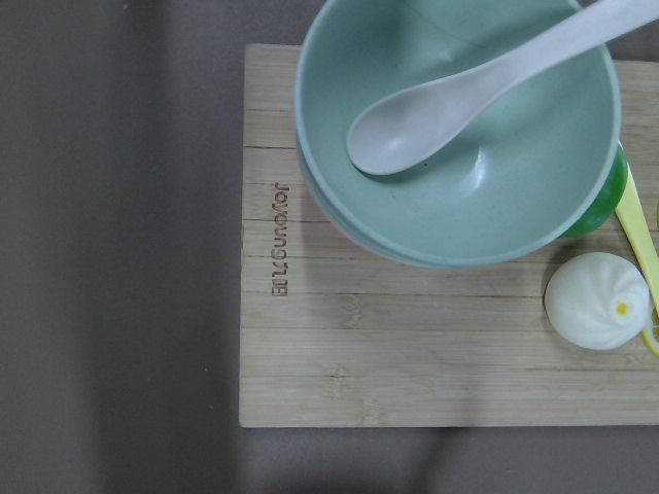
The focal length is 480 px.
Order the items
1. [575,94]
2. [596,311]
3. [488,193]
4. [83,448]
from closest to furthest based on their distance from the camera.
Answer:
[575,94] < [488,193] < [596,311] < [83,448]

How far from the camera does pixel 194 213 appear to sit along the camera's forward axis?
0.991 feet

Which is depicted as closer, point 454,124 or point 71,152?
point 454,124

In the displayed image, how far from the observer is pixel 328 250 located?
30.0 centimetres

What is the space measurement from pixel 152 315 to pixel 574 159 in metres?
0.254

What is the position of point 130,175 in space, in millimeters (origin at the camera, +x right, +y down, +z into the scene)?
(-126, -44, 300)

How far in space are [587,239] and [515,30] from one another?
0.152 m

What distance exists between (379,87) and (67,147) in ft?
0.649

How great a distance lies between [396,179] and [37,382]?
0.257 metres

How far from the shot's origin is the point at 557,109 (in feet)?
0.742

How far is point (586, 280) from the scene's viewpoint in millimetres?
285

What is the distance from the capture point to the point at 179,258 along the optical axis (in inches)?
11.90

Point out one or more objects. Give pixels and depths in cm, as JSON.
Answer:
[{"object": "bowl", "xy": [494, 197], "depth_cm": 23.9}, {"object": "wooden board", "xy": [412, 349], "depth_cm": 30.5}]

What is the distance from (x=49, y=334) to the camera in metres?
0.300

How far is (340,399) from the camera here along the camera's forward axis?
11.93 inches

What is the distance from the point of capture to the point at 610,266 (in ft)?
0.936

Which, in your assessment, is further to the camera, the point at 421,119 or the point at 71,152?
the point at 71,152

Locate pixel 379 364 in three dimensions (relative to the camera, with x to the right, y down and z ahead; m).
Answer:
(0.031, 0.076, 0.304)
